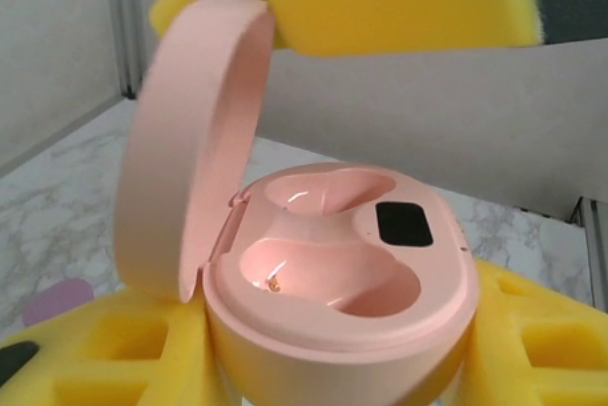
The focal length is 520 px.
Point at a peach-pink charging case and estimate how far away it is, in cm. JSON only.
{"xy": [334, 272], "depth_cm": 7.4}
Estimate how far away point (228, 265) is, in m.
0.070
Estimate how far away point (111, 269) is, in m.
0.537
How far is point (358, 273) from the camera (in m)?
0.074
